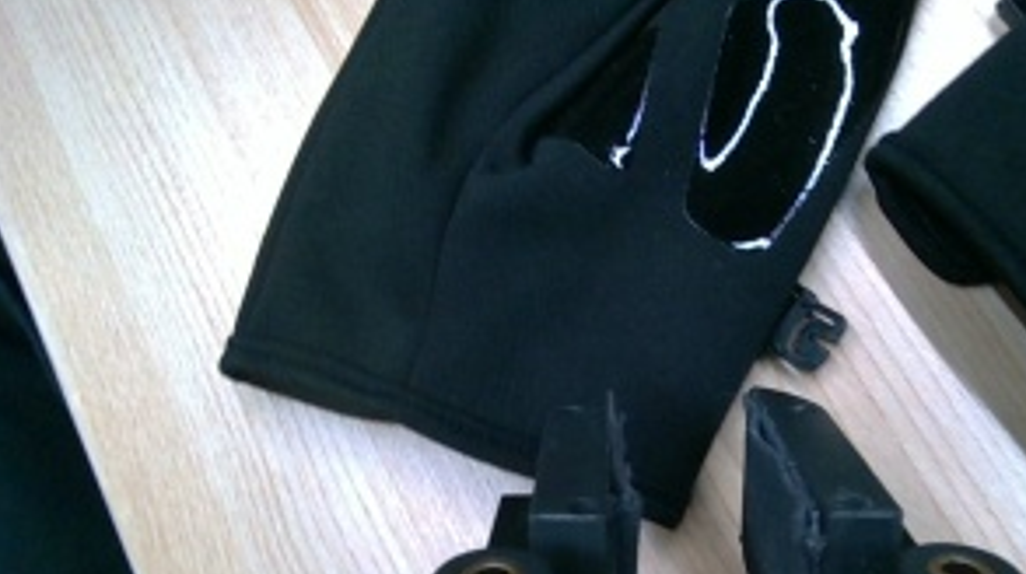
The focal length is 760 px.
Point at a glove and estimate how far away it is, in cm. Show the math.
Position in the image: (586, 141)
Edges: (331, 95), (805, 257)
Span in pixels = sqrt((805 - 331)^2 + (257 - 95)^2) = 501 px
Actual span: about 9.2 cm
Depth = focal length * actual span / span in pixels = 760 * 9.2 / 501 = 14.0 cm
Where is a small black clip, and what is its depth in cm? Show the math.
Position in the image: (814, 323)
Edges: (792, 365), (822, 305)
Span in pixels = sqrt((822 - 792)^2 + (365 - 305)^2) = 67 px
Actual span: about 1.1 cm
Depth = focal length * actual span / span in pixels = 760 * 1.1 / 67 = 12.5 cm
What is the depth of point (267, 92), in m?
0.160
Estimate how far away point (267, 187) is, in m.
0.156
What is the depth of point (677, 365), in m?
0.123
